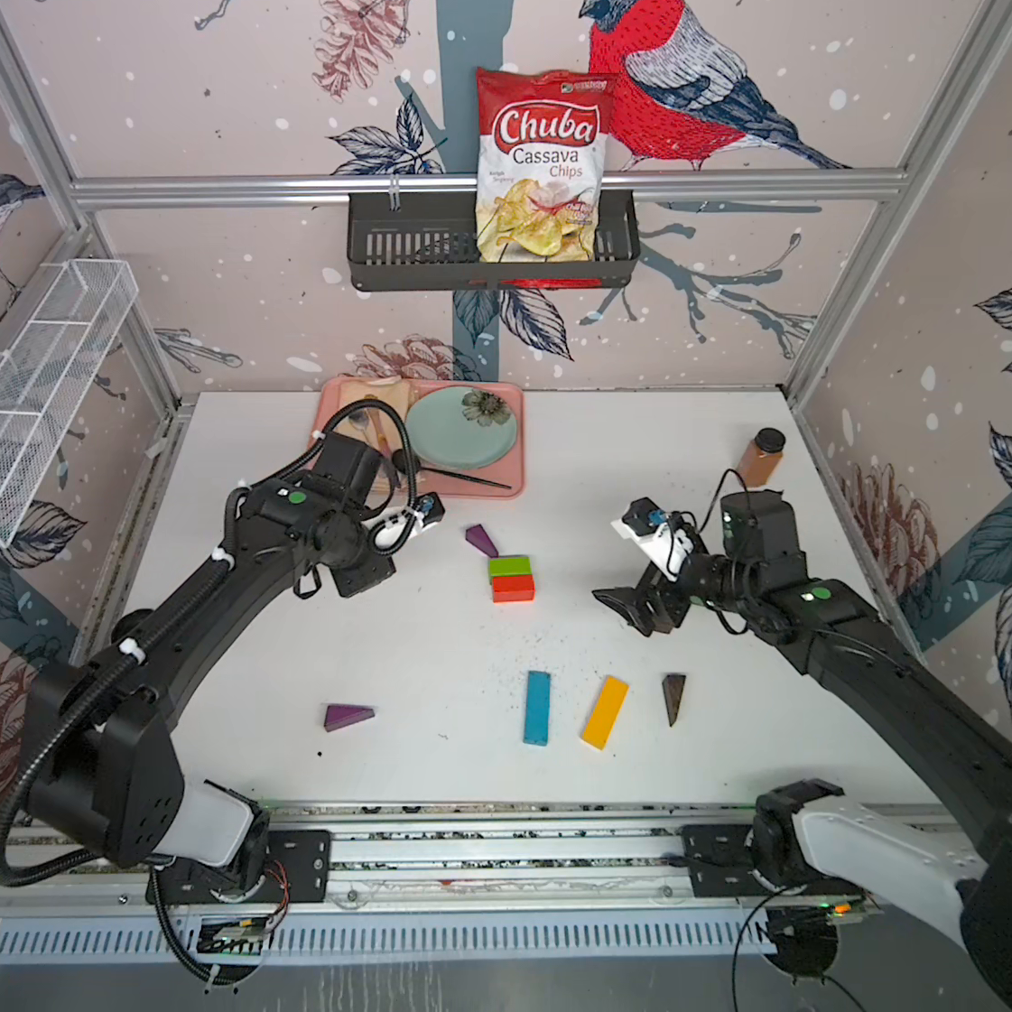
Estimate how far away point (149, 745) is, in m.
0.41
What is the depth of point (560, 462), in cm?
111.8
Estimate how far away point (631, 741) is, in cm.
84.0
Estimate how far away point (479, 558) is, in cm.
101.0
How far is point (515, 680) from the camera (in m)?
0.89
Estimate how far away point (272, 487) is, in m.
0.59
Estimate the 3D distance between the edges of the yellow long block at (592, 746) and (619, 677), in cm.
9.7
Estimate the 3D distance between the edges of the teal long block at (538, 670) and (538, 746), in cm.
9.4
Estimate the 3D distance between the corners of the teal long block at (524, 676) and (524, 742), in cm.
8.0
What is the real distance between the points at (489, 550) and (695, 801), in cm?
41.5
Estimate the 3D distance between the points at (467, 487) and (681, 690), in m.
0.44
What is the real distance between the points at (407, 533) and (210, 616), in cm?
27.0
